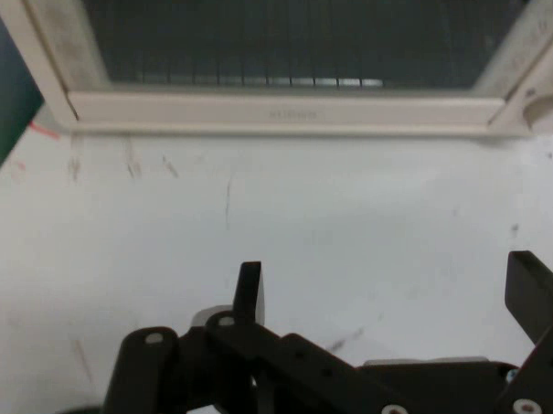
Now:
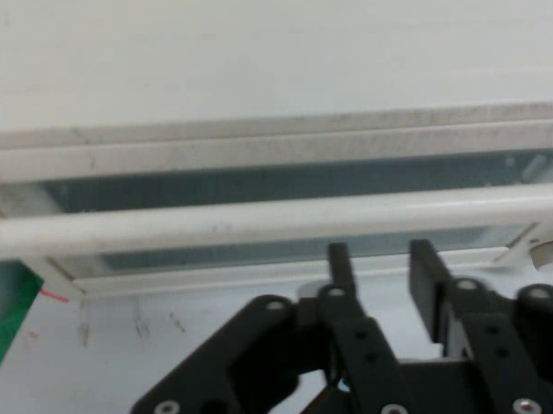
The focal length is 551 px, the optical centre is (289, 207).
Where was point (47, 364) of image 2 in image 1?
[34, 193]
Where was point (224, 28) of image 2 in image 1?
out of view
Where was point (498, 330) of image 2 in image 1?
on the gripper
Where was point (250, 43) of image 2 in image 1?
out of view
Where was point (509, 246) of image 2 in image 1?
[506, 98]
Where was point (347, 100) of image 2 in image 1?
out of view
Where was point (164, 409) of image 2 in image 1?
on the gripper
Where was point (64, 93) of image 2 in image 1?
out of view
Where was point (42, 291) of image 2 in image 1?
[32, 127]
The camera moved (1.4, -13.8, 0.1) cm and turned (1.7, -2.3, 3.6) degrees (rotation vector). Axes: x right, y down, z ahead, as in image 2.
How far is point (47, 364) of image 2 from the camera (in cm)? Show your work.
In image 1: (34, 193)
Lens distortion: small
With the camera's turn undone = (34, 193) rotated by (-1.7, 2.3, -3.6) degrees = (60, 225)
Disparity in y = 225 − 364 = -139 px
Pixels from centre = 225 − 207 = 18 px
Depth = (focal length × move down − pixels from centre × move ahead) ÷ disparity = (551 × (-13.8) − 18 × 0.1) ÷ (-139) = (-7603.8 − 1.8) ÷ (-139) = -7605.6 ÷ (-139) = 54.7 cm
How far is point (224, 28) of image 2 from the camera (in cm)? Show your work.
In image 1: out of view, so can't triangulate
Depth by eye ≈ 30.4 cm
